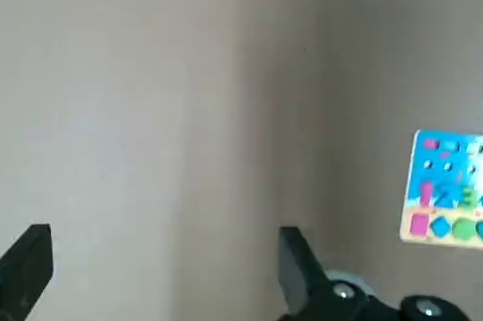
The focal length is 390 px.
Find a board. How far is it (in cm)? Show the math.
Location: (452, 205)
Edges: (451, 245), (461, 133)
Apparent size = √((461 − 451)² + (245 − 133)²) = 112 px
Real size ≈ 18.1 cm
Distance = focal length × real size / apparent size = 390 × 18.1 / 112 = 63.0 cm
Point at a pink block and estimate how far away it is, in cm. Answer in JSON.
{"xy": [419, 225], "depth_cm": 61.1}
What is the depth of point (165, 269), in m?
0.619
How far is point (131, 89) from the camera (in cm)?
59.6
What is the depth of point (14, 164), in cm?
60.6
